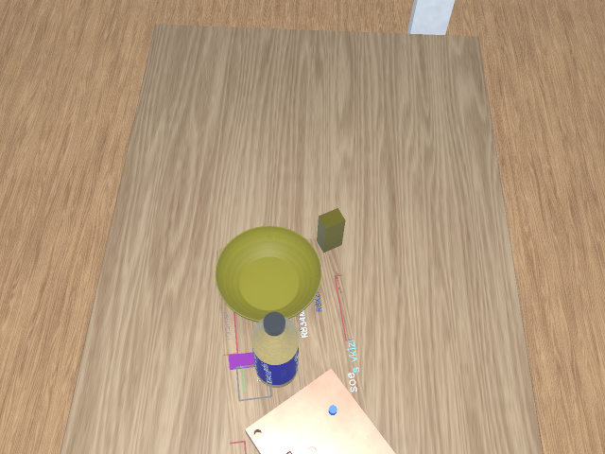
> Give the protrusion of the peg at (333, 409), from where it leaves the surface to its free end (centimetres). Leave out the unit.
1.2
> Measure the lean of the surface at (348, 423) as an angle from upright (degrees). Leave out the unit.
90
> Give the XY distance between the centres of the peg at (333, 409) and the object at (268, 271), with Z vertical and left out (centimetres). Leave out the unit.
24.4
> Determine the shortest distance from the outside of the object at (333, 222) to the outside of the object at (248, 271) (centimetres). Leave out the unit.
2.4
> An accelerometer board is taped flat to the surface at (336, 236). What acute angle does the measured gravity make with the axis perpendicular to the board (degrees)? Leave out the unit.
90
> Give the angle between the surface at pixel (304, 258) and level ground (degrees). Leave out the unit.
44
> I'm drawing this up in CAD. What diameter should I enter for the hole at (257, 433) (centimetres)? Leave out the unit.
1.2
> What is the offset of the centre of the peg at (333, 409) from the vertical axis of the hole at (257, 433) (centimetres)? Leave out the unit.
11.6
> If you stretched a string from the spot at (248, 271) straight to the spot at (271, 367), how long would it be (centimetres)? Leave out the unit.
22.8
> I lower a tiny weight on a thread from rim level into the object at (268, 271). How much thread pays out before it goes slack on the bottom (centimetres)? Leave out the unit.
4.3
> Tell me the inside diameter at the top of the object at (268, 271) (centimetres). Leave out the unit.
17.3
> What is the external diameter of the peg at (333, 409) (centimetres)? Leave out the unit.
1.2
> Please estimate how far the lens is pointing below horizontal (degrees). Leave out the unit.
60
